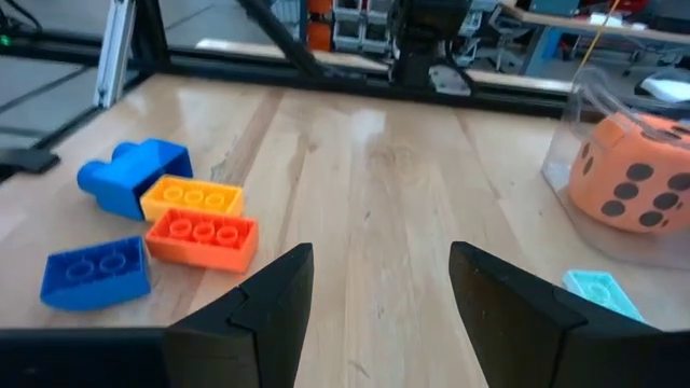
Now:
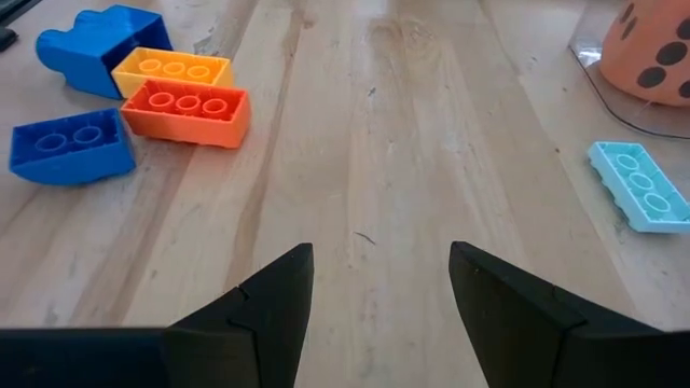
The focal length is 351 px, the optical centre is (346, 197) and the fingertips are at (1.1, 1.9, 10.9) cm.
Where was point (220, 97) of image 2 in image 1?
[232, 225]
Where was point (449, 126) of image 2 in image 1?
[437, 251]
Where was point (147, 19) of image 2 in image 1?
[174, 152]
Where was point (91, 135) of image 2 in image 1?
[116, 262]
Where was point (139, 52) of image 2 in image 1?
[165, 181]
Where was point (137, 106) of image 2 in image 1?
[159, 233]
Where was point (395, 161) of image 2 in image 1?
[388, 287]
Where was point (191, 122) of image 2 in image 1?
[205, 249]
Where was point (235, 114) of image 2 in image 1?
[245, 243]
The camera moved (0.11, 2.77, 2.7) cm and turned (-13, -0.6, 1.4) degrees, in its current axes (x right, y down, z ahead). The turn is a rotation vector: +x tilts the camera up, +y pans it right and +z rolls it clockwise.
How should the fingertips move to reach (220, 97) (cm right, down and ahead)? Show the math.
Same point in image 1: (232, 225)
Lens distortion: small
Corrected for the turn = (232, 225) rotated by (13, 0.6, -1.4) degrees = (235, 148)
Parallax in y = 148 - 97 = 51 px
Pixels from centre = 148 - 197 = -49 px
Depth = (focal length * move down - pixels from centre * move ahead) / parallax = (351 * 2.77 - (-49) * 2.7) / 51 = (972.27 - (-132.3)) / 51 = 1104.57 / 51 = 21.7 cm
Right of the camera = (x - centre x) * depth / focal length = (220 - 346) * 21.7 / 351 = -7.8 cm
Down from the camera = (y - centre y) * depth / focal length = (97 - 197) * 21.7 / 351 = -6.2 cm
Offset = (right, down, depth) - fingertips = (-7.8, -6.2, 21.7) - (1.1, 1.9, 10.9) = (-8.9, -8.1, 10.8) cm
Between the fingers? no
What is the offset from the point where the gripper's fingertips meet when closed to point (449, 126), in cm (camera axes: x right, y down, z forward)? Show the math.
Same point in image 1: (437, 251)
Lens distortion: small
Corrected for the turn = (437, 251) rotated by (13, 0.6, -1.4) degrees = (440, 169)
Parallax in y = 169 - 126 = 43 px
Pixels from centre = 169 - 197 = -28 px
Depth = (focal length * move down - pixels from centre * move ahead) / parallax = (351 * 2.77 - (-28) * 2.7) / 43 = (972.27 - (-75.6)) / 43 = 1047.87 / 43 = 24.4 cm
Right of the camera = (x - centre x) * depth / focal length = (449 - 346) * 24.4 / 351 = 7.2 cm
Down from the camera = (y - centre y) * depth / focal length = (126 - 197) * 24.4 / 351 = -4.9 cm
Offset = (right, down, depth) - fingertips = (7.2, -4.9, 24.4) - (1.1, 1.9, 10.9) = (6.1, -6.8, 13.5) cm
Between the fingers? no
